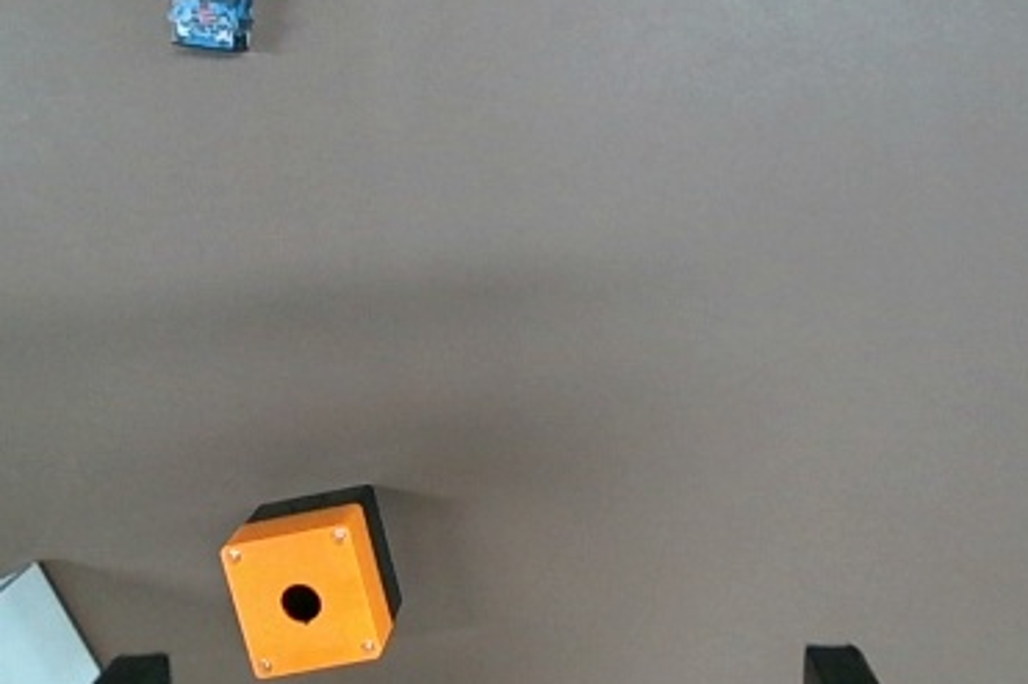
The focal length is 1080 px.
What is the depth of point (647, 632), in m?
0.64
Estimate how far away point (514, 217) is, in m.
0.60
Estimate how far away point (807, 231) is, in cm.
59.3
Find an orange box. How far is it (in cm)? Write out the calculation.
Pixel: (311, 566)
Endpoints: (295, 499), (328, 664)
Size in the image = sqrt((328 - 295)^2 + (664 - 499)^2) = 168 px
True size ≈ 9.4 cm
Distance from the camera = focal length * true size / size in the image = 1080 * 9.4 / 168 = 60.4 cm
